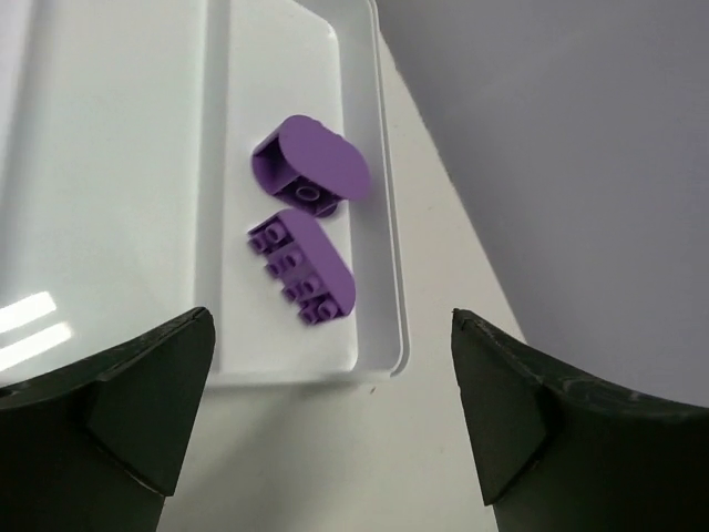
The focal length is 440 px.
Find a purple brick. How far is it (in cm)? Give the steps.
Pixel: (301, 257)
Endpoints: (272, 217), (339, 316)
Size in pixels = √((339 − 272)² + (316 − 217)²) = 120 px
Real size ≈ 6.1 cm
Distance = focal length × real size / size in pixels = 440 × 6.1 / 120 = 22.4 cm
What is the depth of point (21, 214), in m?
0.169
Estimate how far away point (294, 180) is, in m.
0.242
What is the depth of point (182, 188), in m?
0.216
